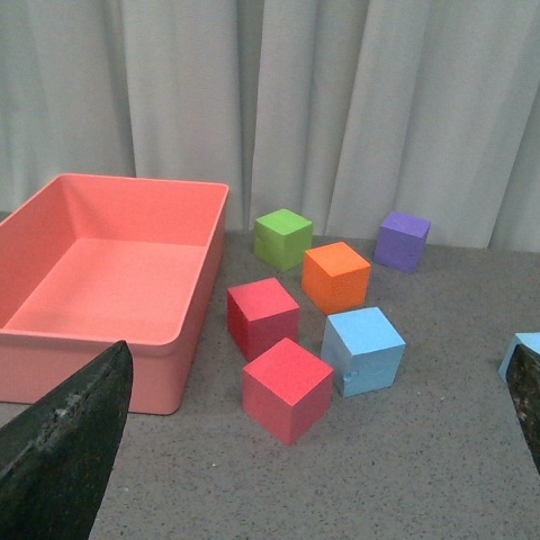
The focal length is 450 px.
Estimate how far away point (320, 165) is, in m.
0.688
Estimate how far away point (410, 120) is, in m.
0.636
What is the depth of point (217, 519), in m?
0.342
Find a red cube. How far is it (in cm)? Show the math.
Pixel: (287, 381)
Edge pixels: (257, 357), (318, 419)
Size in the image = √((318 − 257)² + (419 − 357)²) = 87 px
Actual size ≈ 8.1 cm
Depth = focal length × actual size / size in the image = 450 × 8.1 / 87 = 41.9 cm
